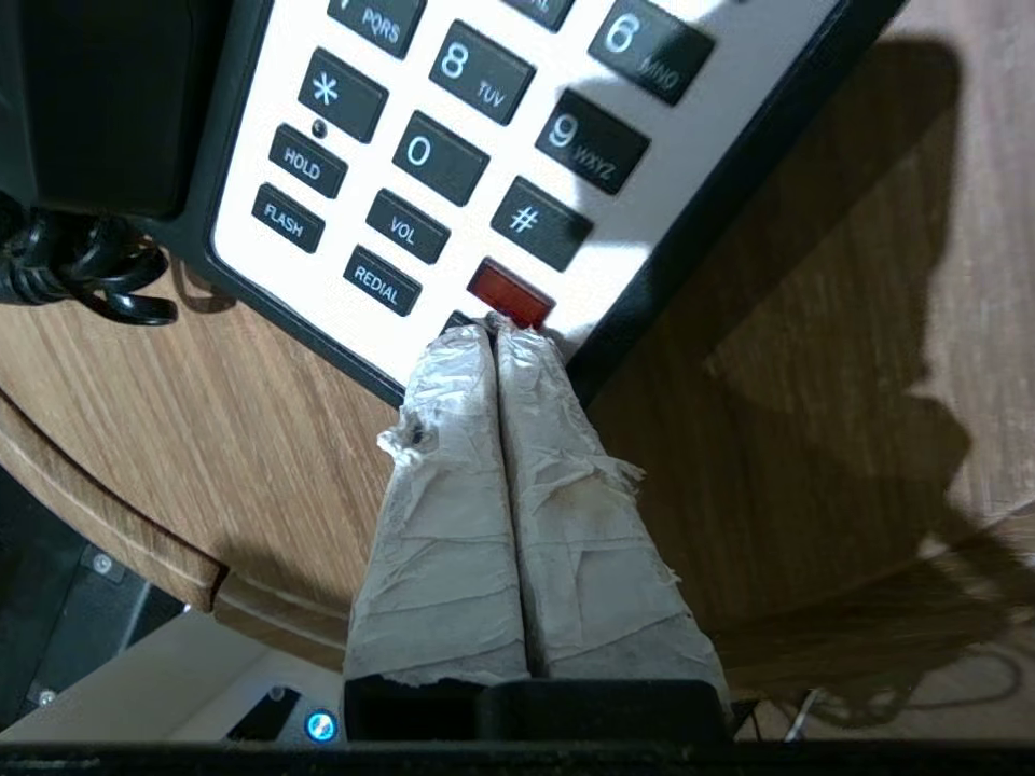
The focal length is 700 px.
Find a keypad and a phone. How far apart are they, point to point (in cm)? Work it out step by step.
Keypad: at (483, 73), depth: about 10.4 cm
Phone: at (411, 165), depth: about 11.6 cm
Difference in the image plane: about 1.5 cm
Depth difference = 11.6 - 10.4 = 1.2 cm
Distance = sqrt(difference in the image plane^2 + depth difference^2) = sqrt(1.5^2 + 1.2^2) = 1.9 cm
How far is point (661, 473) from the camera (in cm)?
16.1
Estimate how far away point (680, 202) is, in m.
0.101
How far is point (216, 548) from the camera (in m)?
0.218
